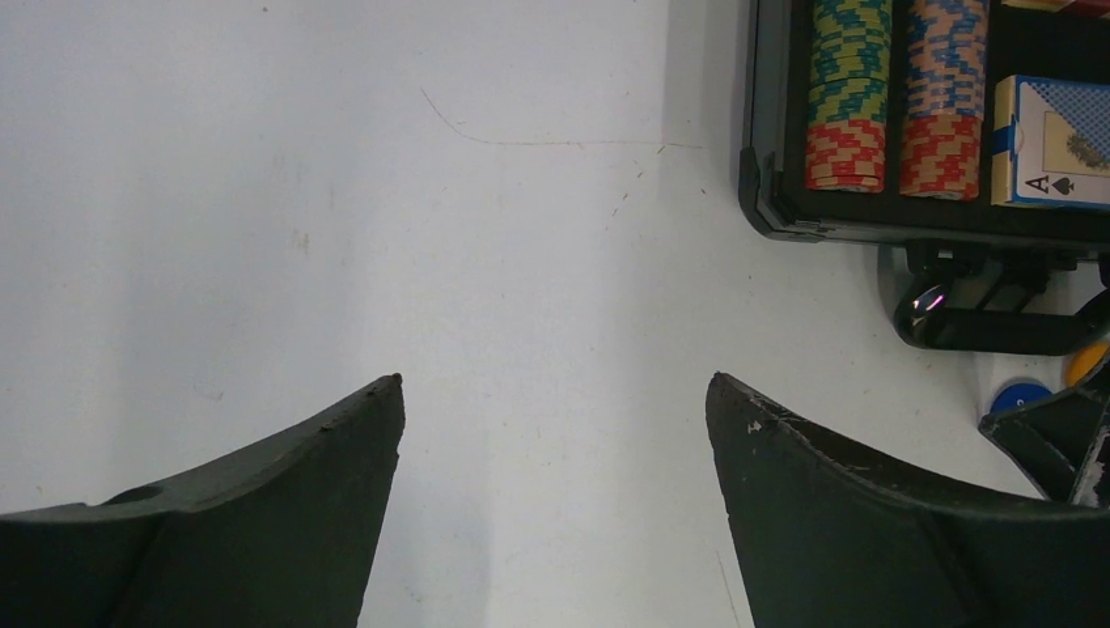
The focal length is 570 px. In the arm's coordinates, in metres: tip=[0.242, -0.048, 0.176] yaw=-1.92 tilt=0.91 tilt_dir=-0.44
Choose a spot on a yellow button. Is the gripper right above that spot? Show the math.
Yellow button: at (1084, 360)
Going straight down, the gripper lands at: (524, 358)
Gap right in the picture: about 0.357 m
Gap up in the picture: about -0.006 m
Picture right, in the arm's axes = (cos(yaw), sin(yaw)) = (cos(-1.92), sin(-1.92)) = (-0.342, -0.940)
Picture up, in the arm's axes = (-sin(yaw), cos(yaw)) = (0.940, -0.342)
Move = gap right * picture right + gap up * picture up = 0.357 * (-0.342, -0.940) + (-0.006) * (0.940, -0.342) = (-0.128, -0.334) m
New position = tip + move = (0.242, -0.048) + (-0.128, -0.334) = (0.114, -0.382) m
Distance to move = sqrt((-0.128)^2 + (-0.334)^2) = 0.358 m
Lined up (within 0.02 m)? 0.358 >= 0.02, so no
